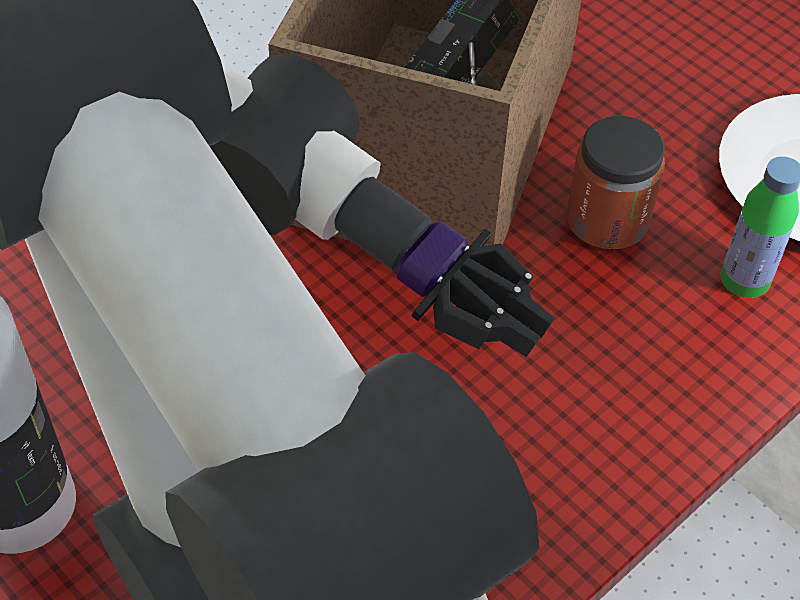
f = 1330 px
Prompt: I'm wondering how far the jar at (615,182) is from the spot at pixel (603,247).
Response: 8.5 centimetres

Prompt: Tell me how far into the scene the spot at pixel (513,319) sits, measured from the camera.
Response: 89.9 centimetres

Prompt: I'd like the distance from the camera to the spot at pixel (573,277).
Response: 120.2 centimetres

Prompt: Estimate the camera's range to the spot at pixel (770,176).
Response: 108.5 centimetres

